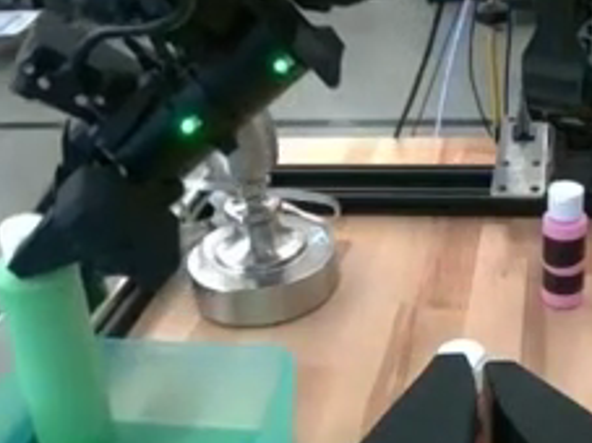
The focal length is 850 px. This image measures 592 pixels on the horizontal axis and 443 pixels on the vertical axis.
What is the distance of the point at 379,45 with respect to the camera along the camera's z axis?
3.084 metres

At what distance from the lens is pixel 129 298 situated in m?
0.625

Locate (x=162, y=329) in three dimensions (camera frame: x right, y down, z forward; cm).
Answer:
(-8.9, 7.5, 59.4)

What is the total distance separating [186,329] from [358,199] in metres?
0.173

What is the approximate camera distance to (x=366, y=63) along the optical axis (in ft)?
9.751

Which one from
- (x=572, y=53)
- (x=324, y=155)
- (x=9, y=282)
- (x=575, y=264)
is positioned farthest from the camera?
(x=324, y=155)

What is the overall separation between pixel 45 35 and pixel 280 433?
0.240 meters

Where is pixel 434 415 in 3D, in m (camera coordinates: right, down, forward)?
(0.014, 0.020, 0.085)

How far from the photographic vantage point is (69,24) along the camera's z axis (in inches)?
16.50

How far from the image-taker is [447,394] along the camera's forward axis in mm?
91

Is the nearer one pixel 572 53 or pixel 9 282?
pixel 9 282

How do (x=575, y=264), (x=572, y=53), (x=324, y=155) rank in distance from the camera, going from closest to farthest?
(x=575, y=264), (x=572, y=53), (x=324, y=155)

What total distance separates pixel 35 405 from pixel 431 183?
1.156 feet

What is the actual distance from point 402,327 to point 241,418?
0.394ft

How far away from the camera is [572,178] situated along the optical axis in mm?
637

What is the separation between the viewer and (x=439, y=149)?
71.9 centimetres

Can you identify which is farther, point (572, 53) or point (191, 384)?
point (572, 53)

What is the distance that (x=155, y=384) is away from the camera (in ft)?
1.774

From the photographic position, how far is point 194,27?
423 mm

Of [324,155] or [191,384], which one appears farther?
[324,155]

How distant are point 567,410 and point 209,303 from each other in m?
0.512

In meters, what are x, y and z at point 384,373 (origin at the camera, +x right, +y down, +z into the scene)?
(0.055, 0.094, 0.516)

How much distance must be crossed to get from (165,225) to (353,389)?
153mm
